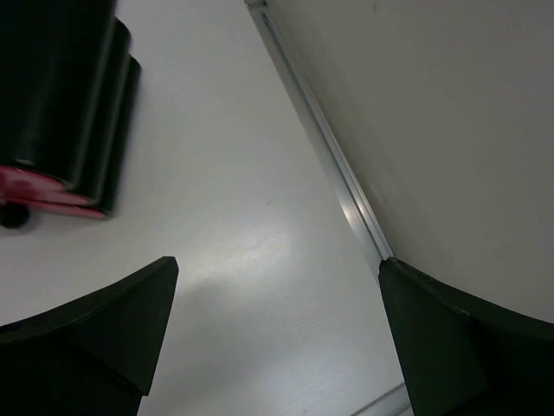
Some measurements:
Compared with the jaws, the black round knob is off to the left.
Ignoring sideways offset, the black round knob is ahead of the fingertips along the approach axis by 6.1 in.
